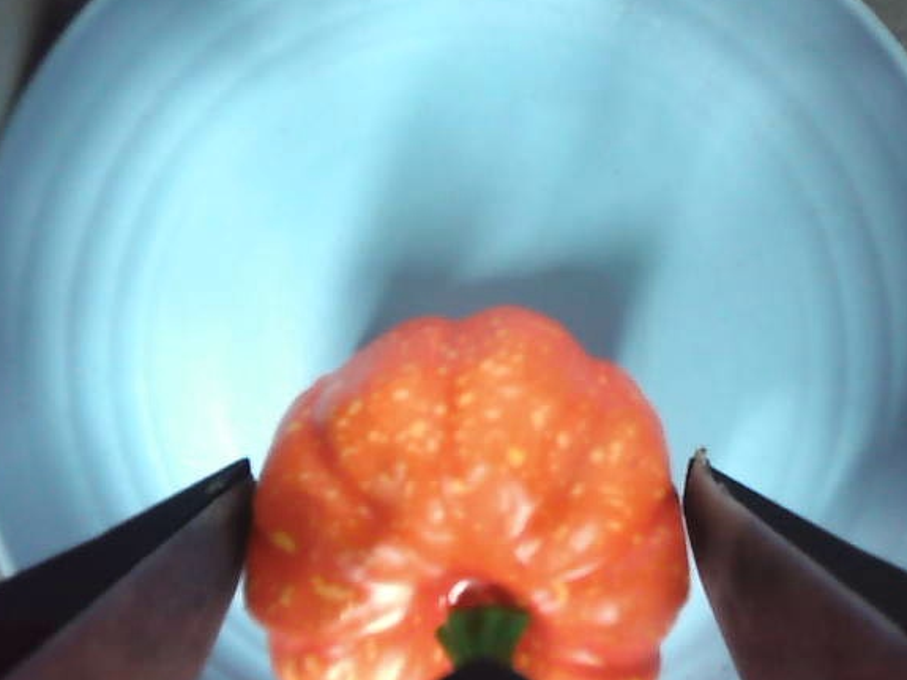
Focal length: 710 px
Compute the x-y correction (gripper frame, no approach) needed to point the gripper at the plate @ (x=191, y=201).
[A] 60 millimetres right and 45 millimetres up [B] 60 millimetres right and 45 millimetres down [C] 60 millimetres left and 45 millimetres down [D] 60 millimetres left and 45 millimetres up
[D] 60 millimetres left and 45 millimetres up
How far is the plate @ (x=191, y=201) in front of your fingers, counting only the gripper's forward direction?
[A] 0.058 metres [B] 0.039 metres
[B] 0.039 metres
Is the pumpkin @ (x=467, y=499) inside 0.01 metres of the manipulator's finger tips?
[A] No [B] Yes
[A] No
